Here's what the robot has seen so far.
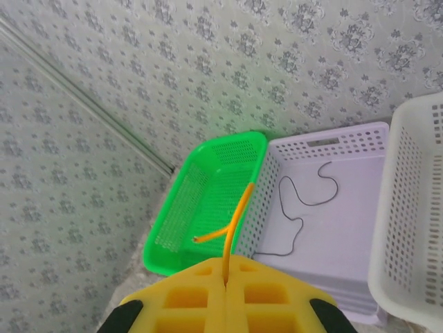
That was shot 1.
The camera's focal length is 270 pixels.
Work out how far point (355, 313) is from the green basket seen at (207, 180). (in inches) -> about 20.8 inches
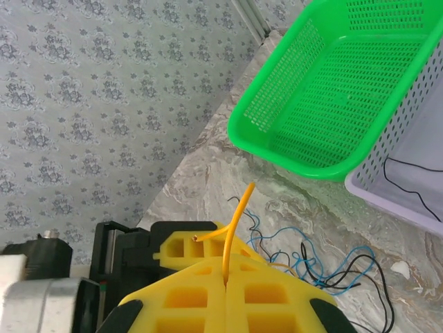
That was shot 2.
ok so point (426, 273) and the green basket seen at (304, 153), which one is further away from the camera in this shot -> the green basket seen at (304, 153)
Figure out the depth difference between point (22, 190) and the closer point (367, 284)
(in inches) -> about 8.4 inches
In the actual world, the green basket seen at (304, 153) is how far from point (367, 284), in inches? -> about 9.3 inches
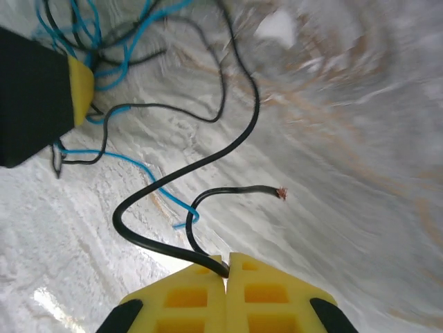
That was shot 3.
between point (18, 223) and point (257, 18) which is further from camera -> point (18, 223)
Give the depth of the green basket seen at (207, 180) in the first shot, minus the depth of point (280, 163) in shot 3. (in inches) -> 26.3 inches
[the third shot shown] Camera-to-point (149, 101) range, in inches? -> about 6.2 inches
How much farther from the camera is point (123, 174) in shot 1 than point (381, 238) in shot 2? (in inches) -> 21.2 inches
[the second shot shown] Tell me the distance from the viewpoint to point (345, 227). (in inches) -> about 15.8 inches
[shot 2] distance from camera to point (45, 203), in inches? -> about 23.8 inches
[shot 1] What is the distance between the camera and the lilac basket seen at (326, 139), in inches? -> about 22.1 inches
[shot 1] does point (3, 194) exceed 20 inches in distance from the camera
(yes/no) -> yes
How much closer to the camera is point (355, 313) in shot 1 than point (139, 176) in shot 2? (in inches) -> 15.4 inches
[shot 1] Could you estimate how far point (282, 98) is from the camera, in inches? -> about 23.4 inches
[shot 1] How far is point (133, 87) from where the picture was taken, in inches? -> about 28.8 inches
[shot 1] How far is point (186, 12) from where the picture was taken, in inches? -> about 19.8 inches
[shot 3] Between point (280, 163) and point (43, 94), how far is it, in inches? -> about 4.5 inches
